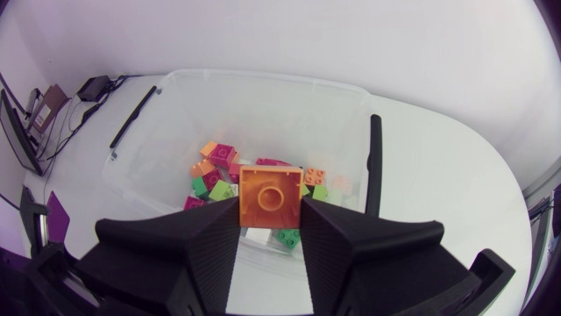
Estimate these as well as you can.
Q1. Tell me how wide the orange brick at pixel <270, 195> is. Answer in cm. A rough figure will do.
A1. That'd be about 3 centimetres.

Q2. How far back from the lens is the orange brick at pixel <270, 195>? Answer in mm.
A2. Roughly 102 millimetres.

